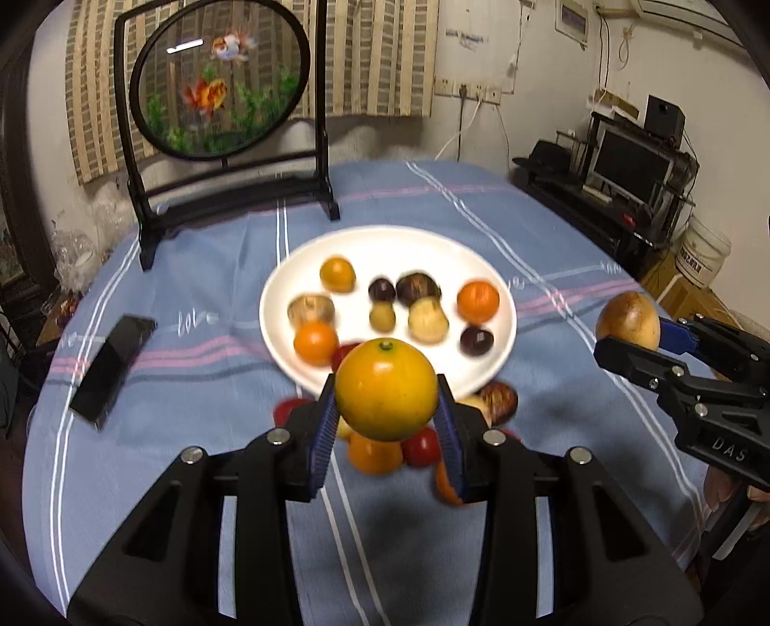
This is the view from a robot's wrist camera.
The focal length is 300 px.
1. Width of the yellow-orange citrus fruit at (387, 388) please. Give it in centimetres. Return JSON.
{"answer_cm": 3.5}
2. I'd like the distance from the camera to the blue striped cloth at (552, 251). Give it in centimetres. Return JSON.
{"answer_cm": 40.9}
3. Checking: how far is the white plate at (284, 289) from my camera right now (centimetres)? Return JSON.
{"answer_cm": 30.1}
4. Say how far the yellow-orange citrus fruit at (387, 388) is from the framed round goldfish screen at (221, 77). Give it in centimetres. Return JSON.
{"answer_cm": 49.5}
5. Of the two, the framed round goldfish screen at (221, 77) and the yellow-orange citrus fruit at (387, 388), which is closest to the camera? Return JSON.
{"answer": "yellow-orange citrus fruit"}
